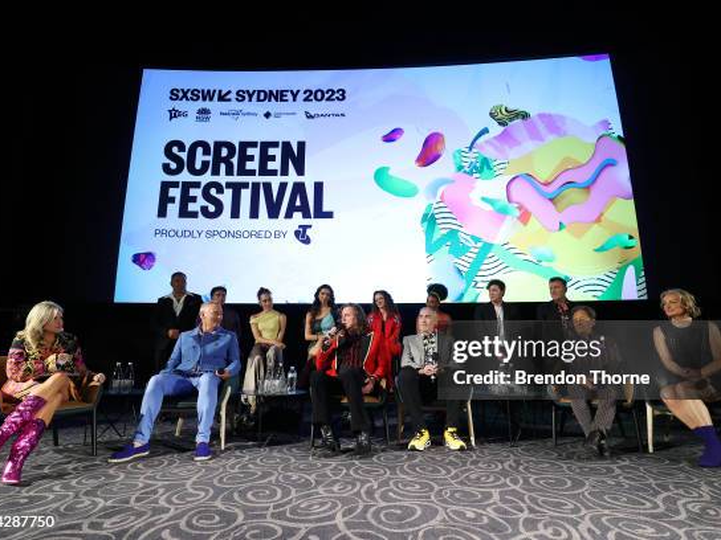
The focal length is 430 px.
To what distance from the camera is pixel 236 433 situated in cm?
385

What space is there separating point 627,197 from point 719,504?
3.51m

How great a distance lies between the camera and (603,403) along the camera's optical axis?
3104 millimetres

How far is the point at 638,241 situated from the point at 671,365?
2070 mm

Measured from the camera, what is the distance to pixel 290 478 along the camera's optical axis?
2.54 metres

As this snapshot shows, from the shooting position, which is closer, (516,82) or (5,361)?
(5,361)

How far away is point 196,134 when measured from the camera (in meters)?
5.23

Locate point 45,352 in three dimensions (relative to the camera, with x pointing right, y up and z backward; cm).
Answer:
(-207, -55, -283)

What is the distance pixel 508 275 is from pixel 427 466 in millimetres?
2588

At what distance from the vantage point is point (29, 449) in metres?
2.47

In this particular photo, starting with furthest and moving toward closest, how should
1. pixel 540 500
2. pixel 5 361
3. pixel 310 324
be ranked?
1. pixel 310 324
2. pixel 5 361
3. pixel 540 500

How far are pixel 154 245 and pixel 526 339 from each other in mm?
4159

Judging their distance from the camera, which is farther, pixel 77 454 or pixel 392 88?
pixel 392 88

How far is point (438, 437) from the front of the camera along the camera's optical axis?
3.72 meters

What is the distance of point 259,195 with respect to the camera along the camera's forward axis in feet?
16.7

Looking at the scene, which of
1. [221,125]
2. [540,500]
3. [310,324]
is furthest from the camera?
[221,125]

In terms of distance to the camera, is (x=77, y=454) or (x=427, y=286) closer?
(x=77, y=454)

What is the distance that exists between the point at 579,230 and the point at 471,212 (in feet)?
3.91

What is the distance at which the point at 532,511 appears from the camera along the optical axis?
6.59 ft

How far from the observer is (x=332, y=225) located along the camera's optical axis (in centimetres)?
503

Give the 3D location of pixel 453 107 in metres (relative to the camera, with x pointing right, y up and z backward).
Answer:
(1.14, 1.97, -5.17)

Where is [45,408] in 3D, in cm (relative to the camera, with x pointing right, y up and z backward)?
(-193, -85, -263)

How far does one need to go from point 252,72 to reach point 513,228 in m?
3.78
